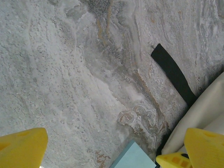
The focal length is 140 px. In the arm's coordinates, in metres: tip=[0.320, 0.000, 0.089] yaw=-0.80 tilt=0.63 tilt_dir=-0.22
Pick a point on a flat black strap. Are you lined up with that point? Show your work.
Flat black strap: pixel (173, 75)
Spot straight below the gripper: (80, 108)
Error right in the picture ≈ 0.160 m
Error up in the picture ≈ 0.033 m
Picture right, in the arm's axes = (cos(yaw), sin(yaw)) = (cos(-0.80), sin(-0.80)) = (0.697, -0.717)
Picture up, in the arm's axes = (-sin(yaw), cos(yaw)) = (0.717, 0.697)
Move = error right × picture right + error up × picture up = 0.160 × (0.697, -0.717) + 0.033 × (0.717, 0.697) = (0.135, -0.092) m
Target = tip + move = (0.320, 0.000) + (0.135, -0.092) = (0.455, -0.092) m
Length of the move = √(0.135² + (-0.092)²) = 0.163 m
Lined up (within 0.02 m)? 0.163 ≥ 0.02, so no
